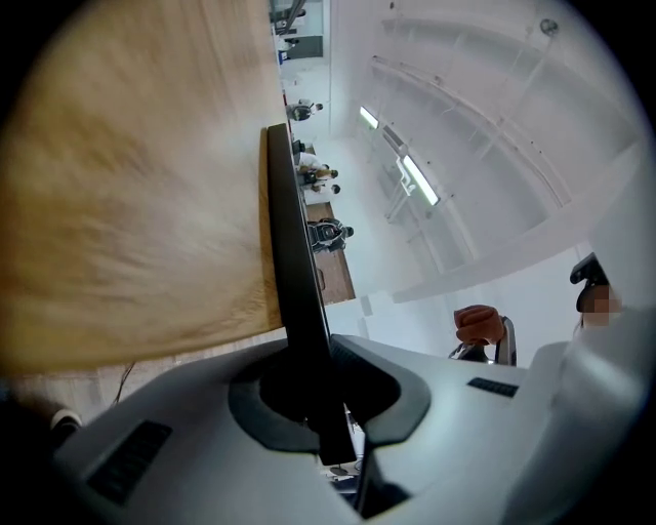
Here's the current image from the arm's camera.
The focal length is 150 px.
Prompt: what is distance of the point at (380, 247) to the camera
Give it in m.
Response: Maybe 3.773 m.

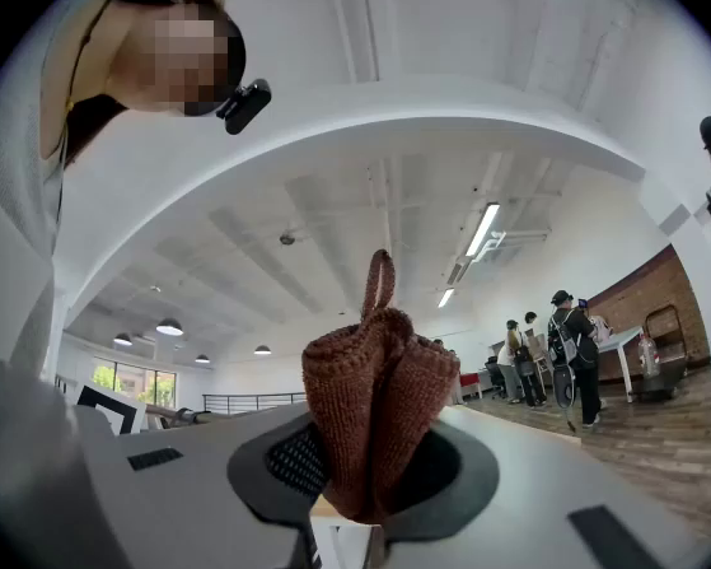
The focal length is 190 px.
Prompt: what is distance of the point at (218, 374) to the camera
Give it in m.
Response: Maybe 6.473 m.

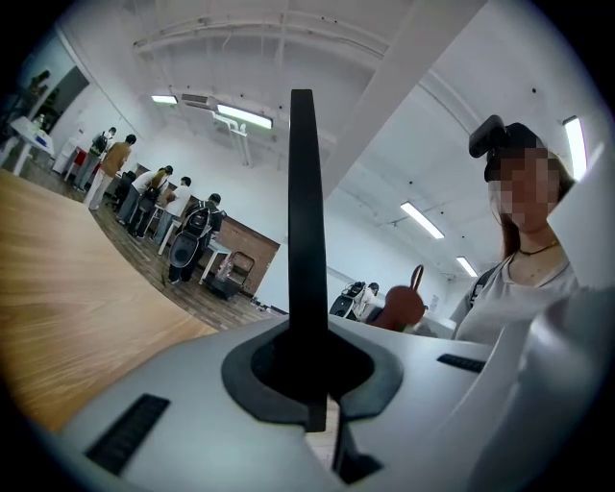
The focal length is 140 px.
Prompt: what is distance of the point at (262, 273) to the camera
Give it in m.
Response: Maybe 3.406 m.

